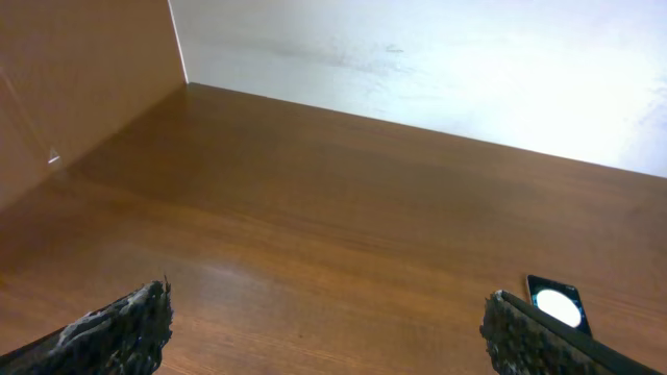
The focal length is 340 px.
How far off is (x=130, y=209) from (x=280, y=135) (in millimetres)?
325

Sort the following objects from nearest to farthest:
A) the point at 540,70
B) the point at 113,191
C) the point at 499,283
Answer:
1. the point at 499,283
2. the point at 113,191
3. the point at 540,70

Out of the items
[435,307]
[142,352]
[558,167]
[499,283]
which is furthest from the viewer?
[558,167]

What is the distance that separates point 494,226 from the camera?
581 millimetres

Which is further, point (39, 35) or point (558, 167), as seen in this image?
point (558, 167)

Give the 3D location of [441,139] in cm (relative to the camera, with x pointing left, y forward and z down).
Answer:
(-25.0, 79.2, -11.5)

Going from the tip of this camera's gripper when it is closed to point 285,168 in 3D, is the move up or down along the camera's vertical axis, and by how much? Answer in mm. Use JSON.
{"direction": "up", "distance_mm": 71}

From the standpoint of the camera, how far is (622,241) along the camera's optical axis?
587 mm

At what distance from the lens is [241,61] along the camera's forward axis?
0.82m

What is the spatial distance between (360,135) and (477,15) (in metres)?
0.33

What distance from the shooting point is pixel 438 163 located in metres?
0.71

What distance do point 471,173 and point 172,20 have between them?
0.76 m

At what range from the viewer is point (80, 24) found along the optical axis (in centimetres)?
57.1

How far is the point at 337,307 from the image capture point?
0.43 meters

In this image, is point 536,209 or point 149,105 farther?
point 149,105

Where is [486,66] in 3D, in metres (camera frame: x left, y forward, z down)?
(-0.317, 0.704, -0.255)

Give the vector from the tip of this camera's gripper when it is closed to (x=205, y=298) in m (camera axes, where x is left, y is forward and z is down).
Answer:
(0.162, 0.331, 0.106)

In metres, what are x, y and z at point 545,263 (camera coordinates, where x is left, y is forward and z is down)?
(-0.333, 0.530, 0.118)

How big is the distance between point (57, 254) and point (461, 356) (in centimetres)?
53.9

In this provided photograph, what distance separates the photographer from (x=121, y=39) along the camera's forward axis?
2.153 feet

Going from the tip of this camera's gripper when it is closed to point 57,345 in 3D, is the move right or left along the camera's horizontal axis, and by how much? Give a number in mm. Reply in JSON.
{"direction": "left", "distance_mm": 50}

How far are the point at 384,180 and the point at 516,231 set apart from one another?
24.6 cm

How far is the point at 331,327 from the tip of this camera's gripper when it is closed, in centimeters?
34.7

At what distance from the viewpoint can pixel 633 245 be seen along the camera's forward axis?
58.0 centimetres

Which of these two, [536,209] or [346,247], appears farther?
[536,209]

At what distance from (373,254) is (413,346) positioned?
5.54 inches

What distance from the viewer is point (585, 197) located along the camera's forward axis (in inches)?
26.59
